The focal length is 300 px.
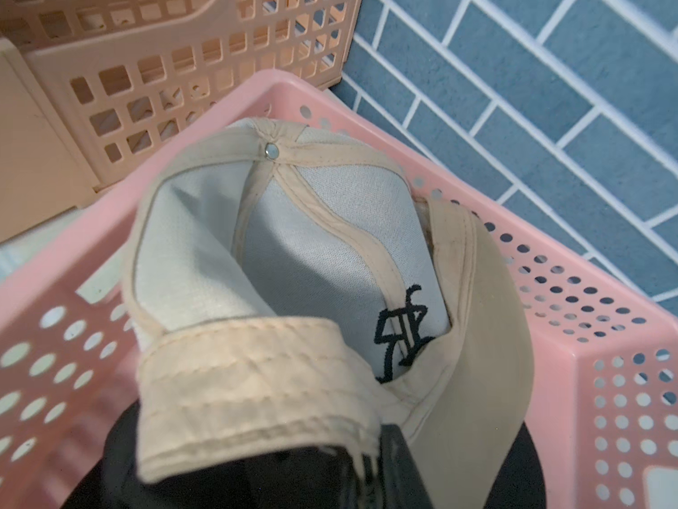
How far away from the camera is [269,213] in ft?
0.54

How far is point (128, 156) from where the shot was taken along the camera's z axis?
0.22 m

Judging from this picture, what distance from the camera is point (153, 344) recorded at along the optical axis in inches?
3.38

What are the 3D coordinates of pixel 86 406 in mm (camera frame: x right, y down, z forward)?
(-134, 76, 170)

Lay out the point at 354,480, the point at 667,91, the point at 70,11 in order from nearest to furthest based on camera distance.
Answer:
the point at 354,480 < the point at 667,91 < the point at 70,11

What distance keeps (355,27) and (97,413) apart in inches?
14.15

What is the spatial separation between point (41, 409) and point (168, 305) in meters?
0.12

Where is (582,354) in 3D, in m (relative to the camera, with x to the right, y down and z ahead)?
(0.225, 0.086, 0.259)

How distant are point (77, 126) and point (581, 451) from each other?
0.40 m

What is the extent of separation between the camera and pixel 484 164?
11.88 inches

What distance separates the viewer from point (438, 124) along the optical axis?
1.036ft

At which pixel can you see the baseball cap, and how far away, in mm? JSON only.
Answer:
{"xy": [300, 273], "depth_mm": 155}

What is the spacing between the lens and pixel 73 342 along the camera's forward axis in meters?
0.15

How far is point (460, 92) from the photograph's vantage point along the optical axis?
285mm

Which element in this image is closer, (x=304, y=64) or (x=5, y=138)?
(x=5, y=138)

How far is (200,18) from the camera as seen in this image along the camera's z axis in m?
0.20

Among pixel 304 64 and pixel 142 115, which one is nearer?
pixel 142 115

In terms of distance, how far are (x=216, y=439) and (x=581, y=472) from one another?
0.924 ft
